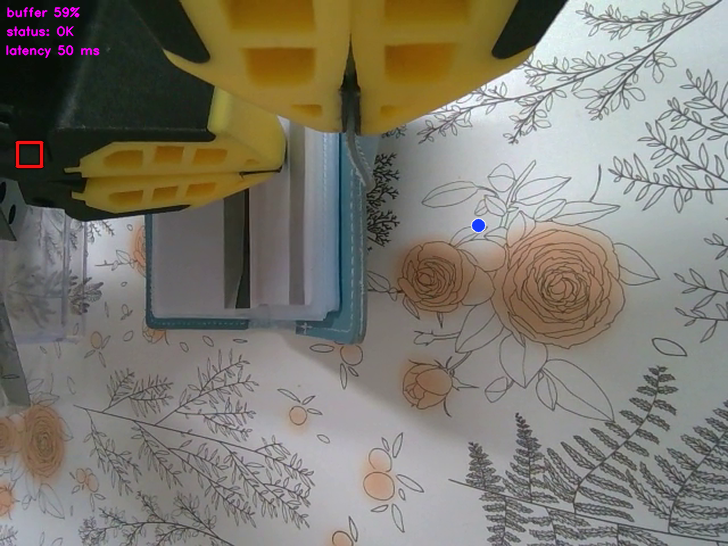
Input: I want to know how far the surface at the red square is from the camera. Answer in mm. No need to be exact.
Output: approx. 107 mm
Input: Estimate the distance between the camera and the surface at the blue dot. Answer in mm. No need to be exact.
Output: approx. 157 mm
